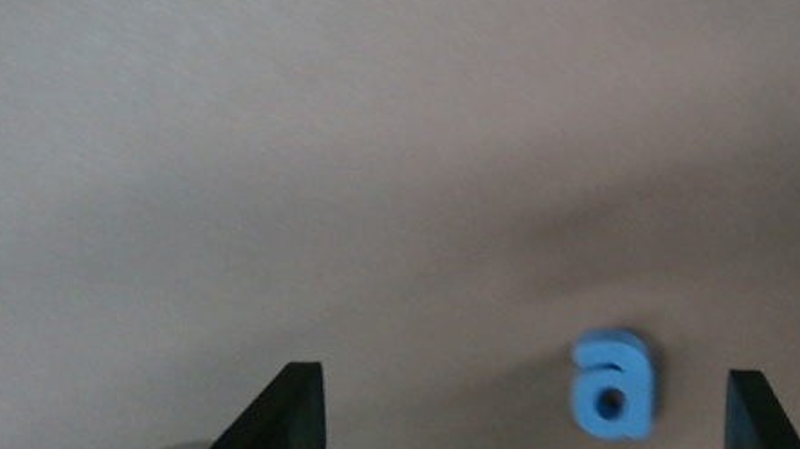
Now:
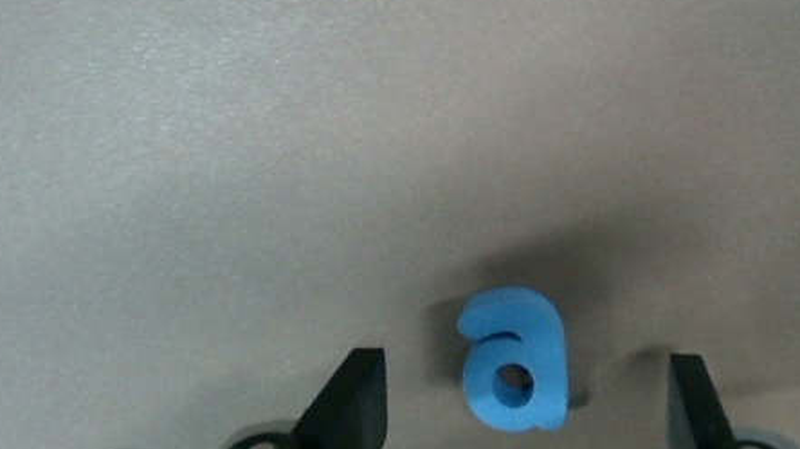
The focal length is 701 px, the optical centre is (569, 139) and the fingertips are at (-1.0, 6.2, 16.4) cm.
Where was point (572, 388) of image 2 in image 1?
[656, 404]
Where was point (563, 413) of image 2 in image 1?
[648, 425]
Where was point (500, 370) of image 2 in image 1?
[602, 391]
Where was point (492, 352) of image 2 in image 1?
[598, 378]
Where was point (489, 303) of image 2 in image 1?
[598, 342]
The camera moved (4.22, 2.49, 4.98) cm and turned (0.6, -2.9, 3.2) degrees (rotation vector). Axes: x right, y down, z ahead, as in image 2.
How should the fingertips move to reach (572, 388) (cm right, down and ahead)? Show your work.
In image 1: (656, 404)
Lens distortion: small
Without the rotation = (656, 404) rotated by (-0.6, 2.9, -3.2) degrees = (708, 408)
Parallax in x = 708 - 572 = 136 px
Pixels from centre = 708 - 569 = 139 px
Depth = (focal length · move right - pixels from centre · move ahead) / parallax = (701 · 4.22 - 139 · 4.98) / 136 = (2958.22 - 692.22) / 136 = 2266 / 136 = 16.7 cm
Right of the camera = (x - centre x) · depth / focal length = (572 - 569) · 16.7 / 701 = 0.1 cm
Down from the camera = (y - centre y) · depth / focal length = (388 - 139) · 16.7 / 701 = 5.9 cm
From the fingertips = (right, down, depth) - fingertips = (0.1, 5.9, 16.7) - (-1.0, 6.2, 16.4) = (1.1, -0.3, 0.3) cm
Between the fingers? yes
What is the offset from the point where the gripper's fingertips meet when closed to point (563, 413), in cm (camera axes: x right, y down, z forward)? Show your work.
In image 1: (648, 425)
Lens distortion: small
Without the rotation = (648, 425) rotated by (-0.6, 2.9, -3.2) degrees = (701, 430)
Parallax in x = 701 - 563 = 138 px
Pixels from centre = 701 - 569 = 132 px
Depth = (focal length · move right - pixels from centre · move ahead) / parallax = (701 · 4.22 - 132 · 4.98) / 138 = (2958.22 - 657.36) / 138 = 2300.86 / 138 = 16.7 cm
Right of the camera = (x - centre x) · depth / focal length = (563 - 569) · 16.7 / 701 = -0.1 cm
Down from the camera = (y - centre y) · depth / focal length = (413 - 139) · 16.7 / 701 = 6.5 cm
From the fingertips = (right, down, depth) - fingertips = (-0.1, 6.5, 16.7) - (-1.0, 6.2, 16.4) = (0.9, 0.3, 0.3) cm
Between the fingers? yes
